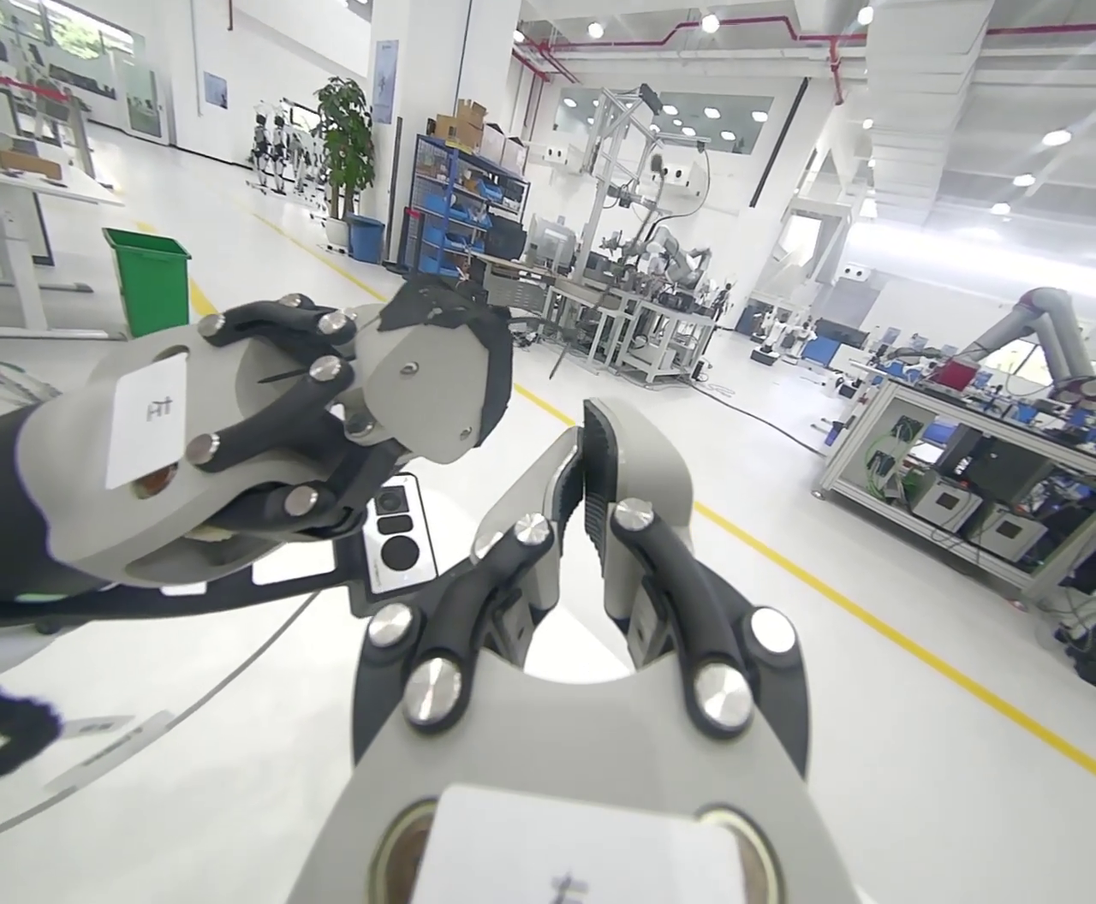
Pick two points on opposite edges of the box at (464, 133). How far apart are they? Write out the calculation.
True span ≈ 47.8 cm
Edge pixels: (436, 122), (480, 140)
Span in the image = sqrt((480 - 436)^2 + (140 - 122)^2) = 48 px
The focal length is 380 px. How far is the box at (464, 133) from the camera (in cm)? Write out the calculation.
Distance = focal length * true span / span in the image = 380 * 47.8 / 48 = 378.4 cm
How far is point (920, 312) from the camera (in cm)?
561.5
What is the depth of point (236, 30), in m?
4.918
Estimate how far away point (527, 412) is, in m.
2.593
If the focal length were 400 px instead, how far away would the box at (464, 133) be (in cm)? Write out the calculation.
Distance = focal length * true span / span in the image = 400 * 47.8 / 48 = 398.3 cm
